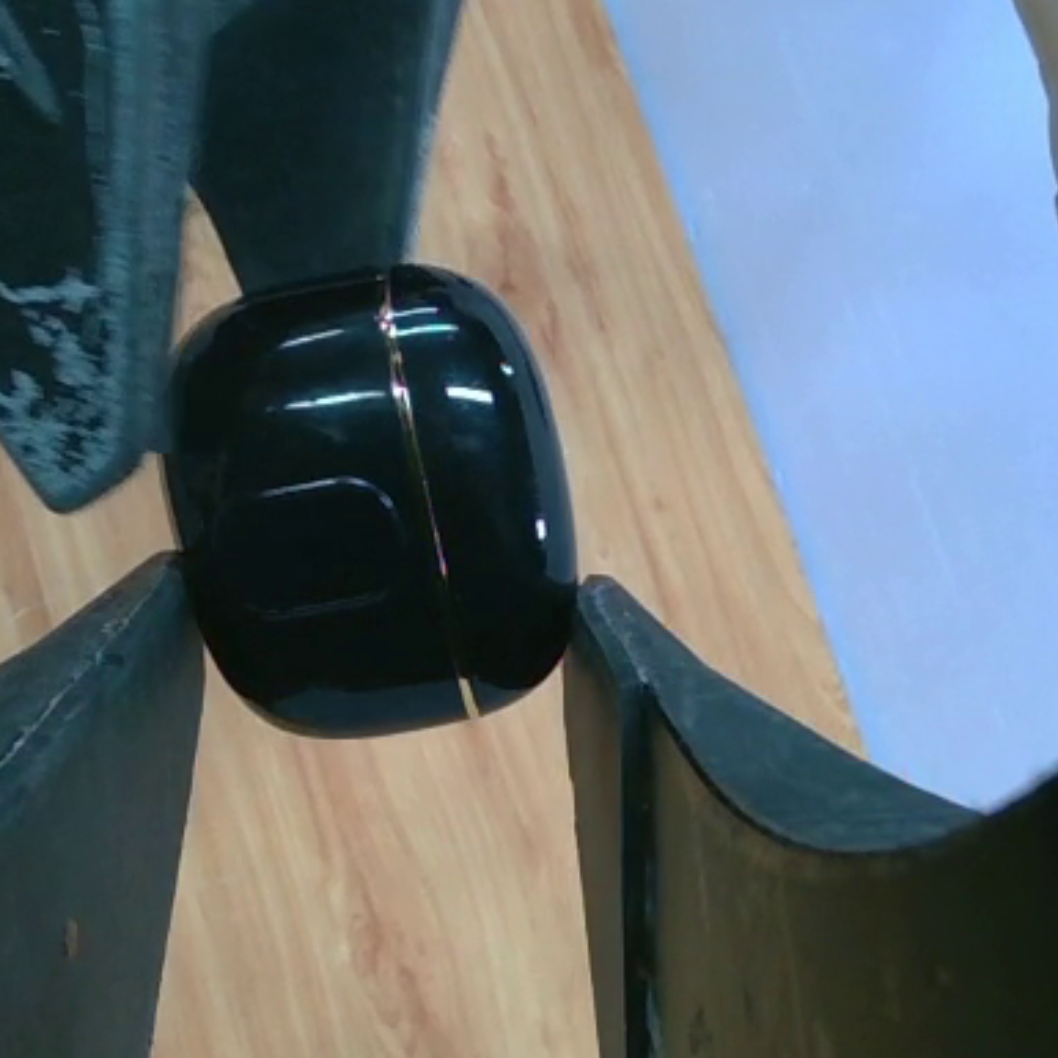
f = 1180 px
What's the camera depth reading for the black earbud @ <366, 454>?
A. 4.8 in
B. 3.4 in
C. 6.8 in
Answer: A.
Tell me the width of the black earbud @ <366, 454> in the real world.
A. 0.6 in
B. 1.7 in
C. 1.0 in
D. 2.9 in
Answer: B.
